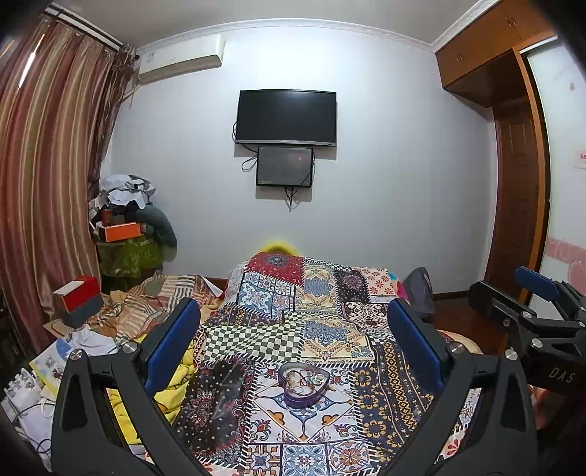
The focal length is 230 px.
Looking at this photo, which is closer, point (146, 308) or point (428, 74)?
point (146, 308)

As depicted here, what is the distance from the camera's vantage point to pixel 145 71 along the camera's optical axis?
4.139ft

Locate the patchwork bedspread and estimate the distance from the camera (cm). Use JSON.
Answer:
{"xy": [322, 330], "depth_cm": 54.3}

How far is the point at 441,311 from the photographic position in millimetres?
1632

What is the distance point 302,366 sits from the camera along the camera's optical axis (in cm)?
40.4

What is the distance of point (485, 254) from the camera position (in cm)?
168.0

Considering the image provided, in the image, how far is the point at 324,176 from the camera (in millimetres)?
1607

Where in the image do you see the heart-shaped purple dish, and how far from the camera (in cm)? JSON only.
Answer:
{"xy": [303, 387], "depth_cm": 35.0}

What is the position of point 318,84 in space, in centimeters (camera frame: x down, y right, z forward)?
(-117.7, 19.2, 145.2)

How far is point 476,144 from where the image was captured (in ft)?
4.915

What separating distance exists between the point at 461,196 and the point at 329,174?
1.264m

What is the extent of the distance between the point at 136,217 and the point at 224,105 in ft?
3.544

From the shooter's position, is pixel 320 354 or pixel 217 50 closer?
pixel 320 354

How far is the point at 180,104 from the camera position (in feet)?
4.865

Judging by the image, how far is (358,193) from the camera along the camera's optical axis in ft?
5.344

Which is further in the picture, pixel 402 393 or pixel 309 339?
pixel 309 339

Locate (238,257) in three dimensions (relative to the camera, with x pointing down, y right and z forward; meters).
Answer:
(0.173, -0.440, 1.748)

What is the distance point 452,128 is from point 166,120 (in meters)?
2.504

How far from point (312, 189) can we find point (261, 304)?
1.079 metres
